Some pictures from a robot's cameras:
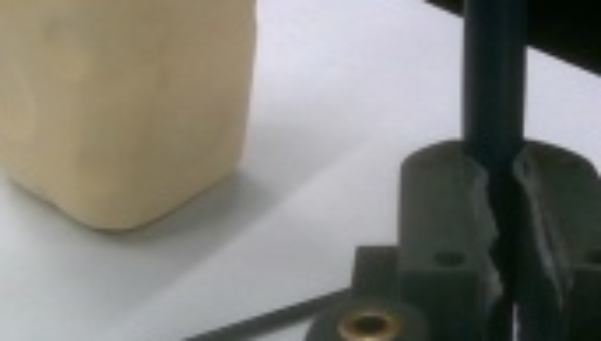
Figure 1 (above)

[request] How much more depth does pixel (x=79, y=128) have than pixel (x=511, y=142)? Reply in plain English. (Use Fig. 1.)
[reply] Something like 19.1cm.
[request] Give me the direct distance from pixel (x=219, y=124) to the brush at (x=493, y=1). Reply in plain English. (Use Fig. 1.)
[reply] Somewhere around 23.2cm.
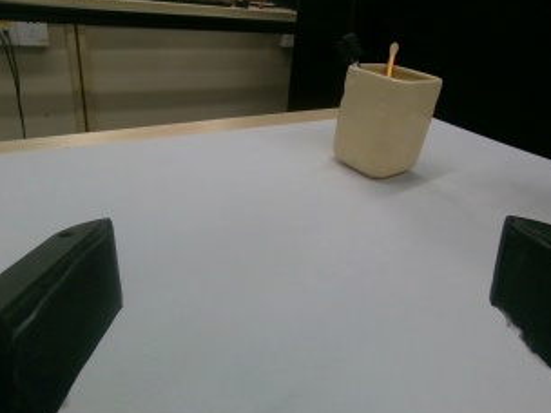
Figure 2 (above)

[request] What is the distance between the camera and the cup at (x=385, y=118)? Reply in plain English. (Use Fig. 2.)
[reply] 40.6cm, roughly.
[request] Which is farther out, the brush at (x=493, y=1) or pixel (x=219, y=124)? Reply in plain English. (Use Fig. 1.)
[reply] I'd go with pixel (x=219, y=124).
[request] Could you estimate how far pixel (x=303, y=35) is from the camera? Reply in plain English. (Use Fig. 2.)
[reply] About 142.5cm from the camera.
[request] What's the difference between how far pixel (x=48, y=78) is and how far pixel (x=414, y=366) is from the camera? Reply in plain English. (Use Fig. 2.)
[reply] It's 107.1cm farther away.
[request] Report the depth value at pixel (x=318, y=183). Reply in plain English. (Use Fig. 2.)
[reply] Around 41.6cm.
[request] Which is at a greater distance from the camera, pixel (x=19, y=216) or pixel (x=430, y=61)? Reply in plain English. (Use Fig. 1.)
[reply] It would be pixel (x=430, y=61).
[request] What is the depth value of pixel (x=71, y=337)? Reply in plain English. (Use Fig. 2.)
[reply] 7.1cm or so.
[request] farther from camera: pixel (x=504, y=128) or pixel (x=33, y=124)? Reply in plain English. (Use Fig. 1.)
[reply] Probably pixel (x=33, y=124).
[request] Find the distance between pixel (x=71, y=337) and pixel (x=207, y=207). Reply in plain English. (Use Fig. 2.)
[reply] About 27.5cm apart.
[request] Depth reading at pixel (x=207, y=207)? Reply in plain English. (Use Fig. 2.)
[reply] About 34.4cm.
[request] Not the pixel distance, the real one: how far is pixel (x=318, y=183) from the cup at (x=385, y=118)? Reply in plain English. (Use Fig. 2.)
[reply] I get 9.5cm.
